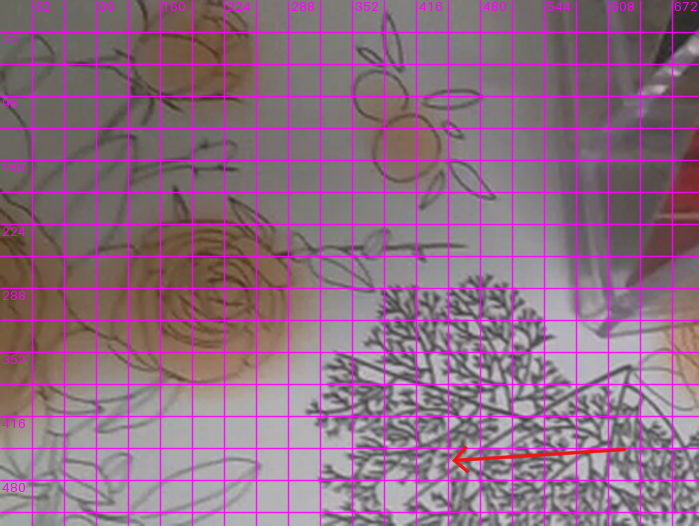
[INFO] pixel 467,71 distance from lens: 7 inches.
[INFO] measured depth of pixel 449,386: 7 inches.
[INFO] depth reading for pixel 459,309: 7 inches.
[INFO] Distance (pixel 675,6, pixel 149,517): 5 inches.
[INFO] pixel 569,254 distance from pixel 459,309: 1 inch.
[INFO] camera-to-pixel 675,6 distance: 6 inches.
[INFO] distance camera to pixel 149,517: 6 inches.
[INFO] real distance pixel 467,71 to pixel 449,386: 2 inches.
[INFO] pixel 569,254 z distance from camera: 7 inches.
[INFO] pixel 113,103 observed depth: 6 inches.
